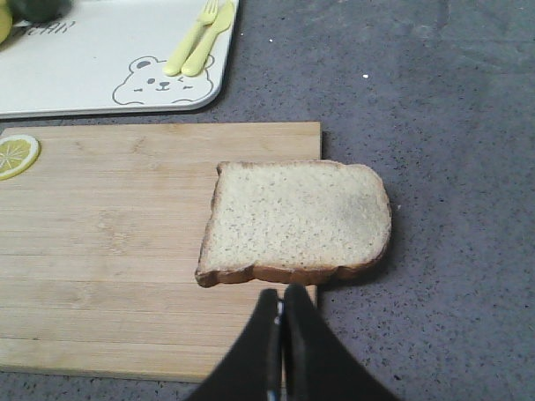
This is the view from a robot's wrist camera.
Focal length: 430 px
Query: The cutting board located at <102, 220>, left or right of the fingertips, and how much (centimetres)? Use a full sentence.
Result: The lateral move that lines the hand up with the cutting board located at <102, 220> is 15.1 cm to the left.
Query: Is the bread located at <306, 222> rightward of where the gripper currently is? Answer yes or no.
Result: yes
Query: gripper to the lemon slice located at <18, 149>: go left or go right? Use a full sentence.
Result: From the hand's current position, the lemon slice located at <18, 149> is to the left.
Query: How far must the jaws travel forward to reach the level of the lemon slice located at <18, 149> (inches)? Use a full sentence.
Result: The gripper's remaining advance to be level with the lemon slice located at <18, 149> is 12.2 in.
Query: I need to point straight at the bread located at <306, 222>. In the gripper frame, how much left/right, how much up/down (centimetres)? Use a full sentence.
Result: Aligning the claw with the bread located at <306, 222> in the gripper's frame takes 1.6 cm to the right and 5.7 cm down.
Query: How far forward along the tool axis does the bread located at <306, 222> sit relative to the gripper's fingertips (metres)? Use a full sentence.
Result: The forward offset of the bread located at <306, 222> from the gripper's fingertips along the gripper's pointing direction is 0.198 m.
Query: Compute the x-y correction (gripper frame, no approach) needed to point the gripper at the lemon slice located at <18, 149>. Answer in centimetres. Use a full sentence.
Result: To center the lemon slice located at <18, 149> on the tool axis, the gripper moves 25.4 cm to the left and 2.9 cm down.
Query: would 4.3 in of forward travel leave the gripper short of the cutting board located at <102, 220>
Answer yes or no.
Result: yes
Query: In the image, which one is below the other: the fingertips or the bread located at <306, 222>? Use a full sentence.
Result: In the image, the fingertips are below the bread located at <306, 222>.
